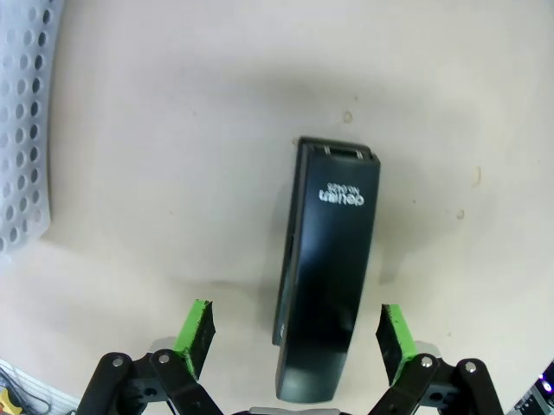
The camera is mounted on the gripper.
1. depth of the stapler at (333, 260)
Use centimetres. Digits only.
11.1
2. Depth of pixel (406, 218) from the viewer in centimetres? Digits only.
14.9
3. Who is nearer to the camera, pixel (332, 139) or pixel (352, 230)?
pixel (352, 230)
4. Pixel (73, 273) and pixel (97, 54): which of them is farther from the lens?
pixel (73, 273)
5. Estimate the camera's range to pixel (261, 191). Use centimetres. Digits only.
14.6
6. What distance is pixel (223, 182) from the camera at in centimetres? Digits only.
14.4
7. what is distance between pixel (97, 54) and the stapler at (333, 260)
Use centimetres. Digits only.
14.6
